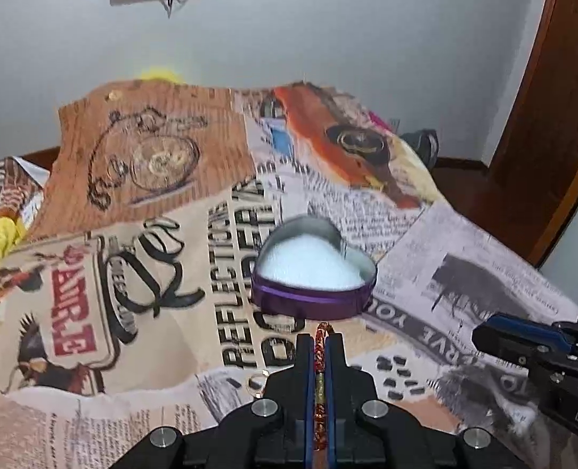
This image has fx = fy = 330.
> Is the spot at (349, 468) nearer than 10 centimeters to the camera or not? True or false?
true
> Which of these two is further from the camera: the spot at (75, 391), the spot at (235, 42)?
spot at (235, 42)
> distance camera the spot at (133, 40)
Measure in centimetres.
109.2
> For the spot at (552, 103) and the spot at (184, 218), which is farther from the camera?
spot at (552, 103)
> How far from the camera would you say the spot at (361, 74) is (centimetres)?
148.0
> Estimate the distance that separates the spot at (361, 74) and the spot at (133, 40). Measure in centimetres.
108.4
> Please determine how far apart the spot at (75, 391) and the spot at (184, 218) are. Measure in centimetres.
23.9
